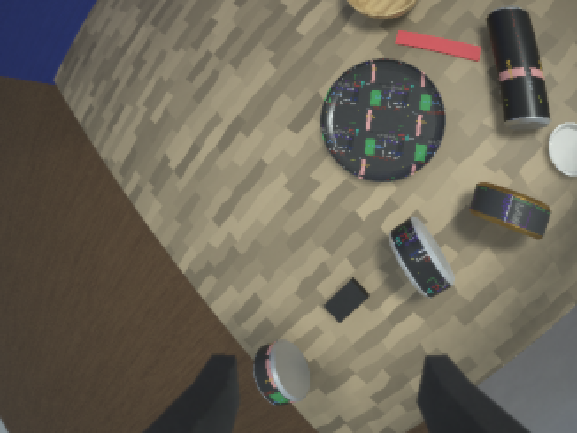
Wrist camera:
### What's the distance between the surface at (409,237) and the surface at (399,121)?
15.0 cm

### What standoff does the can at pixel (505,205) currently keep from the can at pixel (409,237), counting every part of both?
5.1 cm

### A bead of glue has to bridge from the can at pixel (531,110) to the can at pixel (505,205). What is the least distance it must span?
6.8 cm

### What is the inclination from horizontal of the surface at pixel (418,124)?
0 deg

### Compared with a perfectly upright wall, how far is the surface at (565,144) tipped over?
90 deg

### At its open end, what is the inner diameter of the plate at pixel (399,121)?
14.7 cm

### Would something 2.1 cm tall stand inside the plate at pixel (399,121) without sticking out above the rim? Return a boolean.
False

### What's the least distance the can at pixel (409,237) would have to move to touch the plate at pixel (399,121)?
4.8 cm

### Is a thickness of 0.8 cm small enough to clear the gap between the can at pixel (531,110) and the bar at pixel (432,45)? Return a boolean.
True

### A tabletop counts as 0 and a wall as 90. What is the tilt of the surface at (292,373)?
90 deg

